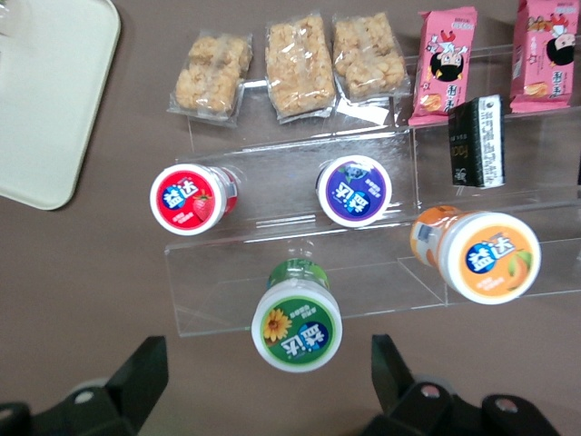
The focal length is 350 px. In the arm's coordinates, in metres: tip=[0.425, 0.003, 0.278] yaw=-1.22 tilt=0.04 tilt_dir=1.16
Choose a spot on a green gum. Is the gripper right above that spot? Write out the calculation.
Green gum: pixel (298, 325)
Where the gripper would land: (280, 299)
Offset right in the picture ≈ 0.010 m
Offset up in the picture ≈ -0.016 m
Picture right, in the arm's axes = (cos(yaw), sin(yaw)) = (cos(-1.22), sin(-1.22)) = (0.344, -0.939)
Picture up, in the arm's axes = (-sin(yaw), cos(yaw)) = (0.939, 0.344)
Move = offset right × picture right + offset up × picture up = 0.010 × (0.344, -0.939) + (-0.016) × (0.939, 0.344) = (-0.012, -0.015) m
Target = tip + move = (0.425, 0.003) + (-0.012, -0.015) = (0.413, -0.012) m
Length of the move = √((-0.012)² + (-0.015)²) = 0.019 m
Lined up (within 0.02 m)? 0.019 < 0.02, so yes
